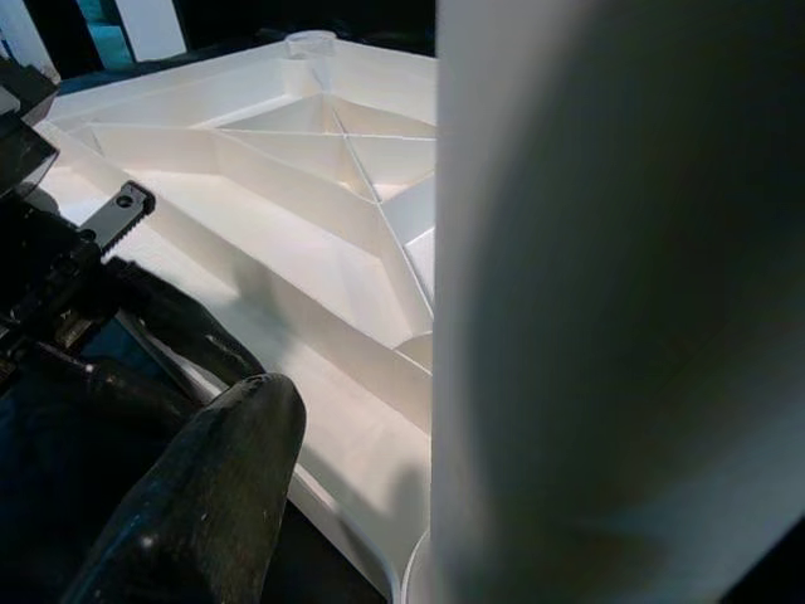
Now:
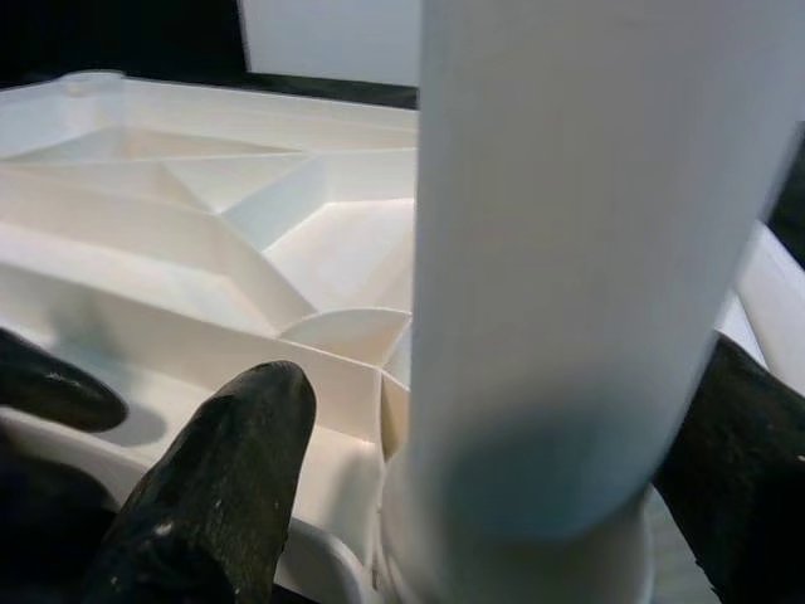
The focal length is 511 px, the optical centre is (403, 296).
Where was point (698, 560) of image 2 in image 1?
on the gripper
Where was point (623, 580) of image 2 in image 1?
out of view
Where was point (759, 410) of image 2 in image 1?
on the gripper
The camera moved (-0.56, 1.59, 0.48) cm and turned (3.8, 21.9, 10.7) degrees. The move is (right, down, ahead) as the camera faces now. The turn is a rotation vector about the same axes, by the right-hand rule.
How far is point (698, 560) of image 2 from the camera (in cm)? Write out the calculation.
Same point in image 1: it moves with the camera, so can't triangulate
Depth by eye ~ 7.2 cm
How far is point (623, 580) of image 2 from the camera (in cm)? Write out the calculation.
Same point in image 1: out of view, so can't triangulate
Depth by eye ~ 7.7 cm
